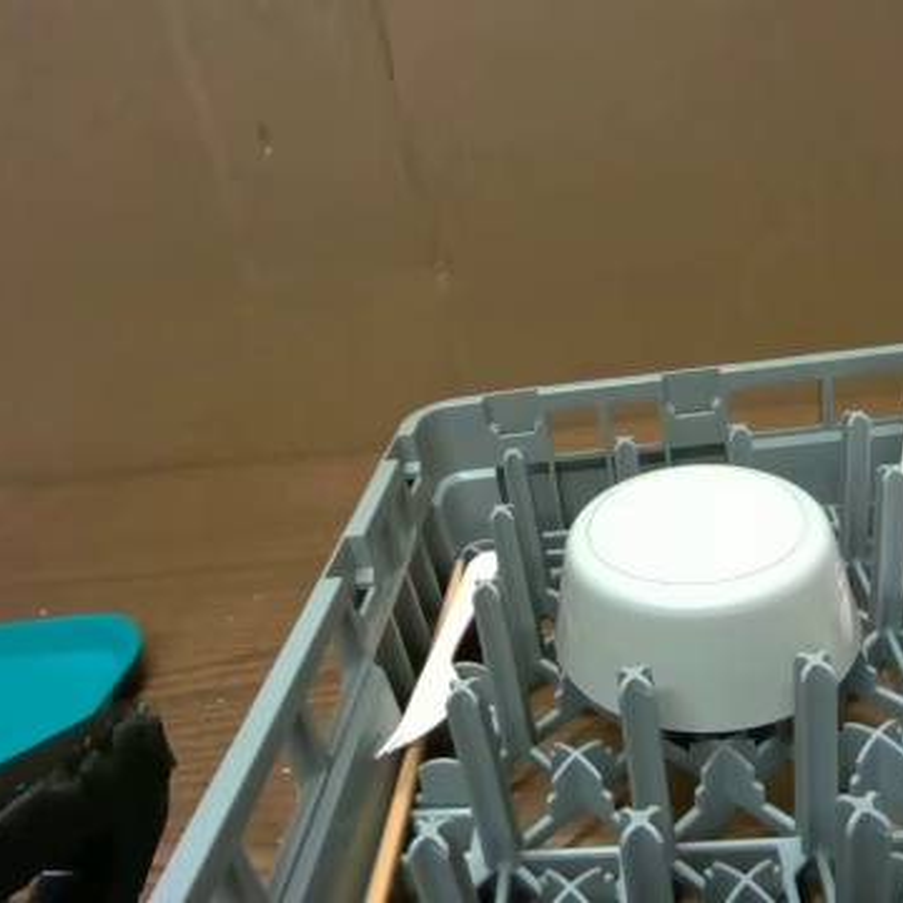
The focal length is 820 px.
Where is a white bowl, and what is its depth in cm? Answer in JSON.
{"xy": [701, 575], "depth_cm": 27.3}
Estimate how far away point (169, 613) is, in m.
0.486
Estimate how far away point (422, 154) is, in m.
0.553
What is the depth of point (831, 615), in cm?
27.5
